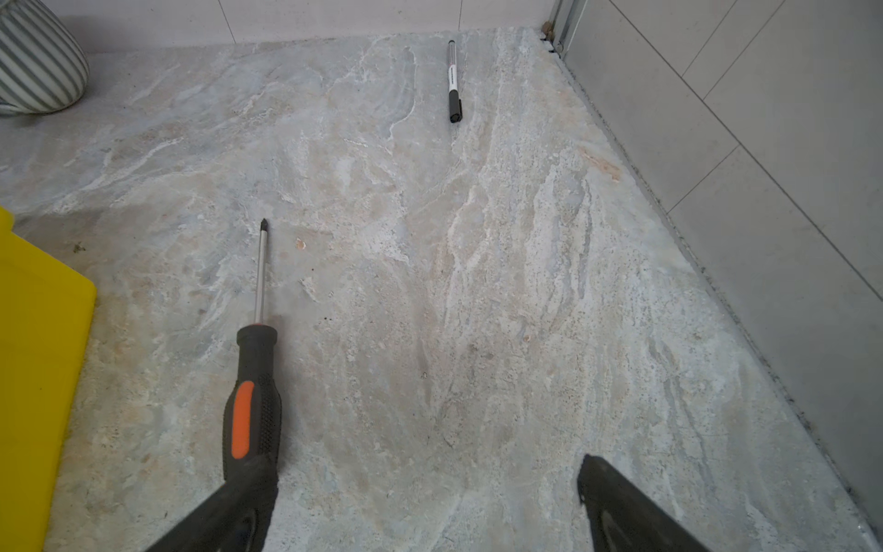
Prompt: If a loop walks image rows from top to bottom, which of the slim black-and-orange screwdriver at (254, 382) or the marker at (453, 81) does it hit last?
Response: The slim black-and-orange screwdriver.

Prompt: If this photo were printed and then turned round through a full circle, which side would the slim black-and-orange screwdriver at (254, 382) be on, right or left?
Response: Left.

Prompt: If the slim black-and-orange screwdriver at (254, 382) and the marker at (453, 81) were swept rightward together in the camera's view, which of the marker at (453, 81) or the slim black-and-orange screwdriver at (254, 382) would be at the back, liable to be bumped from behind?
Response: The slim black-and-orange screwdriver.

